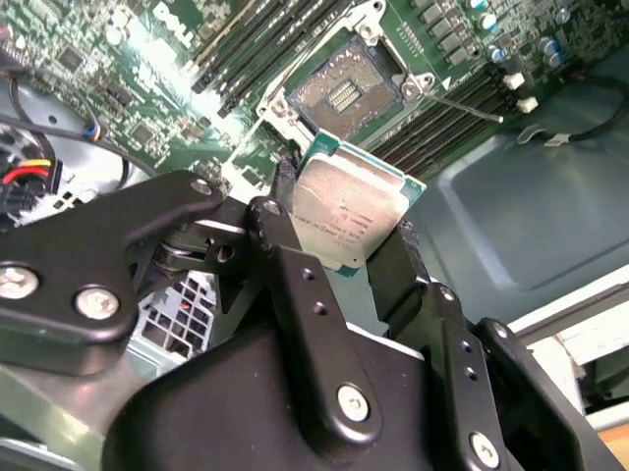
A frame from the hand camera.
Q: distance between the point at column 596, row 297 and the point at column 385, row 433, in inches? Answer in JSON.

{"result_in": 5.4}

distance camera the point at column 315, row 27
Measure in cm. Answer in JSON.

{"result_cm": 23.1}

